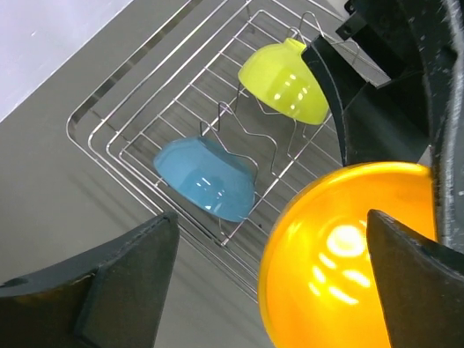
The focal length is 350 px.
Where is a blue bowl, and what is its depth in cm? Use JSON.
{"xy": [212, 178], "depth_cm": 32.7}
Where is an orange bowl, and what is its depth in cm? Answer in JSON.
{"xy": [320, 306], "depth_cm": 18.3}
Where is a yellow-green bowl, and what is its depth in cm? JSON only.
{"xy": [275, 75], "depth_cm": 35.4}
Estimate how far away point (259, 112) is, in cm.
45.7
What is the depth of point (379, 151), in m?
0.206
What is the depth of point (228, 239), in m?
0.413
